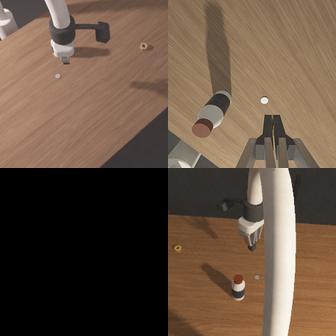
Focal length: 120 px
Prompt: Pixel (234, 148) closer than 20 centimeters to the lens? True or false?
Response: false

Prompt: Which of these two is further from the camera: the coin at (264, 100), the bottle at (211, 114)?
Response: the coin

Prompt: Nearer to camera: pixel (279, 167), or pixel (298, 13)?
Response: pixel (279, 167)

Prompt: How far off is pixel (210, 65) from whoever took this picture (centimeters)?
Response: roughly 27.1 centimeters

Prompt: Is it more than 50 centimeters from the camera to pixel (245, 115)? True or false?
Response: false

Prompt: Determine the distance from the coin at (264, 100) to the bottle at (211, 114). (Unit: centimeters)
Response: roughly 12.6 centimeters

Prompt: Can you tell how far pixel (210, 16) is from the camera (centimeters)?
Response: roughly 23.4 centimeters

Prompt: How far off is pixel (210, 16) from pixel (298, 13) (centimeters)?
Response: roughly 17.0 centimeters

